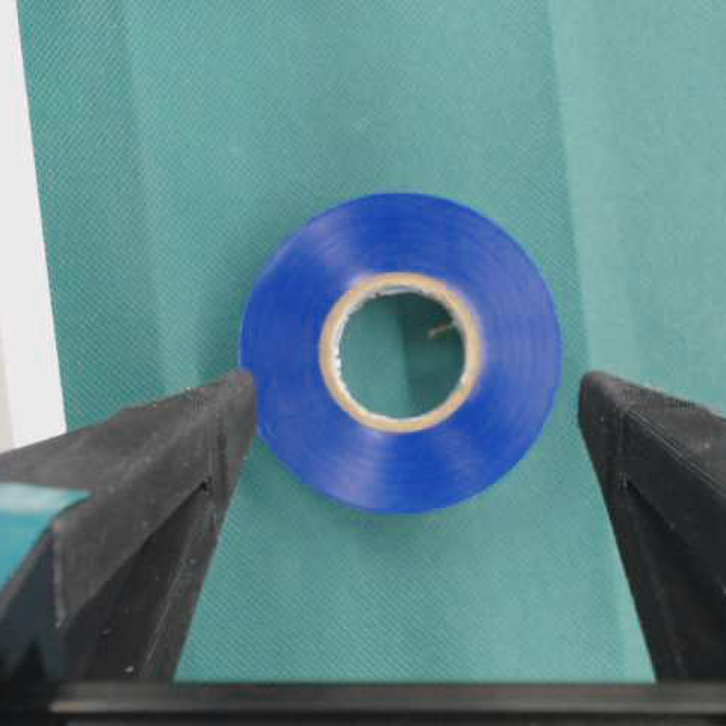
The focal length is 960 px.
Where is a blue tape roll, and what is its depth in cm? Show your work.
Position in the image: (365, 465)
Edges: (362, 199), (442, 505)
Size in pixels = sqrt((442 - 362)**2 + (505 - 199)**2) = 316 px
Physical size ~ 7.3 cm
Distance from the camera = focal length * physical size / size in pixels = 960 * 7.3 / 316 = 22.2 cm
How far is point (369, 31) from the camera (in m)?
0.245
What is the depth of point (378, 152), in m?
0.244
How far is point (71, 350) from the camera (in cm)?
24.1
